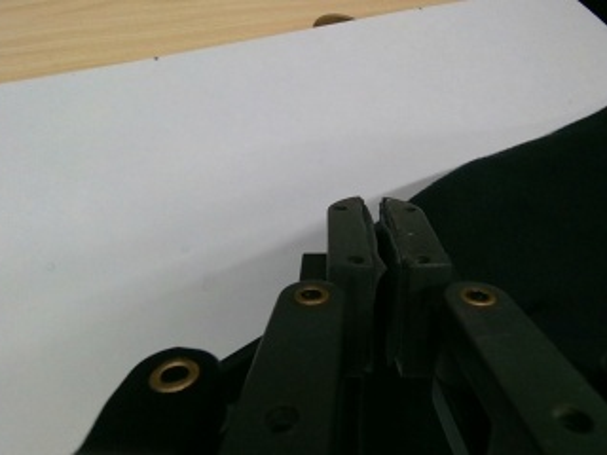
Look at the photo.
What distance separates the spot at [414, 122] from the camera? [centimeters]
Roughly 25.6 cm.
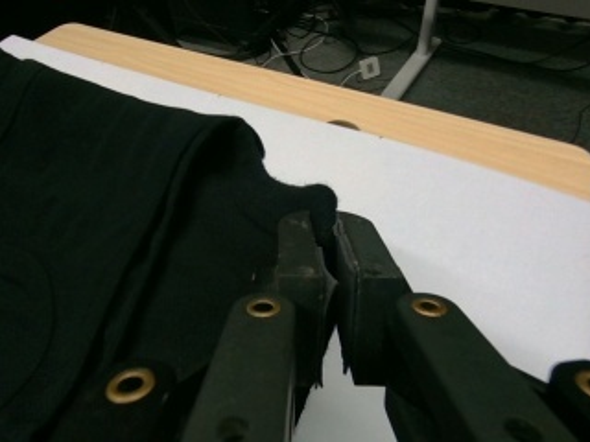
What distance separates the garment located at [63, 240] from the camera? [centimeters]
Roughly 21.8 cm.
